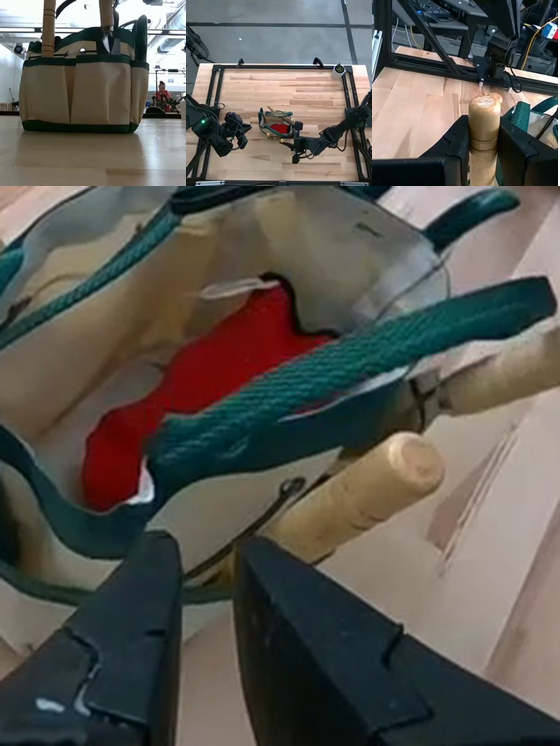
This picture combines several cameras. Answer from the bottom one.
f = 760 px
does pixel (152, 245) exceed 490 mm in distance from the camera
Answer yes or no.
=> No.
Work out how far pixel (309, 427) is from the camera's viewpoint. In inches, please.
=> 8.5 in.
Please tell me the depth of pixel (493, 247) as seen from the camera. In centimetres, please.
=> 56.1 cm.
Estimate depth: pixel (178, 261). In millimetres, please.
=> 282 mm.
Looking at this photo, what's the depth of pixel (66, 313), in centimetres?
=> 24.6 cm.
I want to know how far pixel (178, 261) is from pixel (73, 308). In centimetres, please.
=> 5.2 cm.
